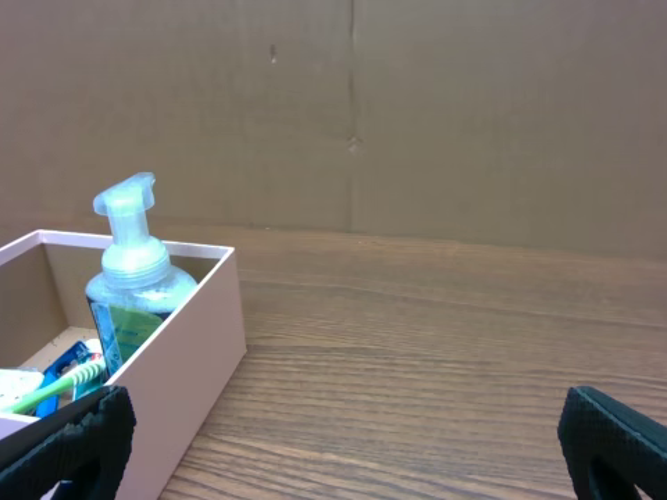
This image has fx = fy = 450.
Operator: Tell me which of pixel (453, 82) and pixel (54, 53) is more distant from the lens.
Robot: Farther: pixel (54, 53)
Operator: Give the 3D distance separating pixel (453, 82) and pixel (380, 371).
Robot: I get 13.7 in.
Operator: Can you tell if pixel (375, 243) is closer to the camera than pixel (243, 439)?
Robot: No.
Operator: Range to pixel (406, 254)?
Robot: The depth is 22.8 in.
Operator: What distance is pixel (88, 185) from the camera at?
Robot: Estimated at 27.7 in.
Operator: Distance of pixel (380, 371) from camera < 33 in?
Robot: Yes.
